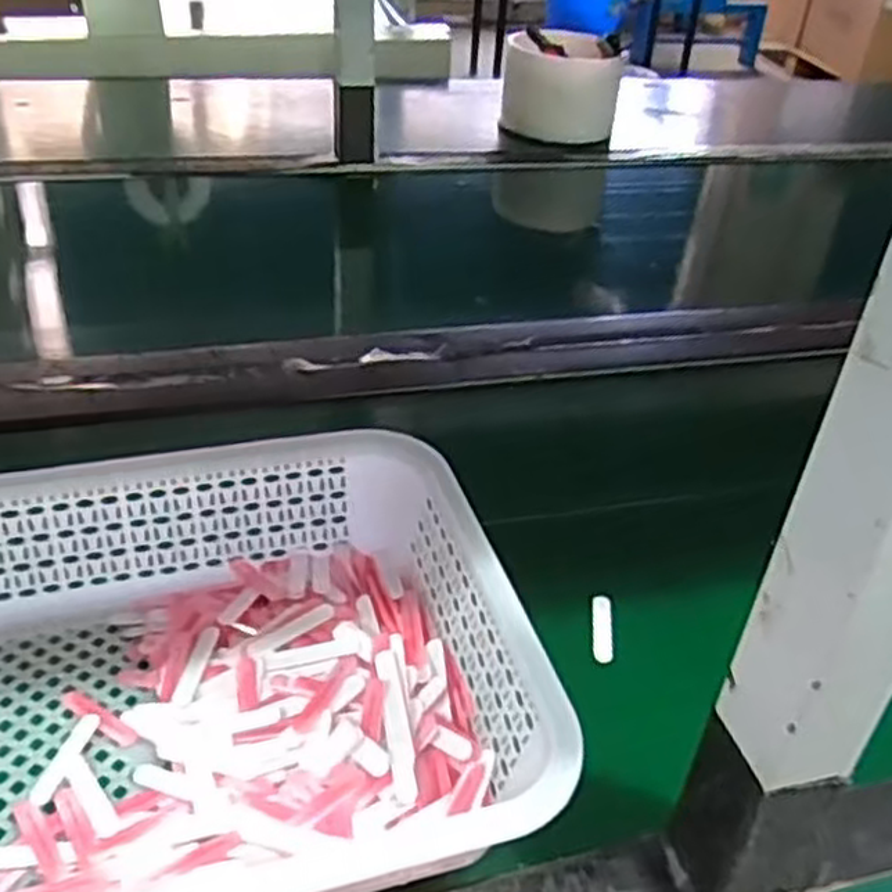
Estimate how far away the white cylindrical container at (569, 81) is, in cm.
127.3
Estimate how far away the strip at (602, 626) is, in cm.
55.6
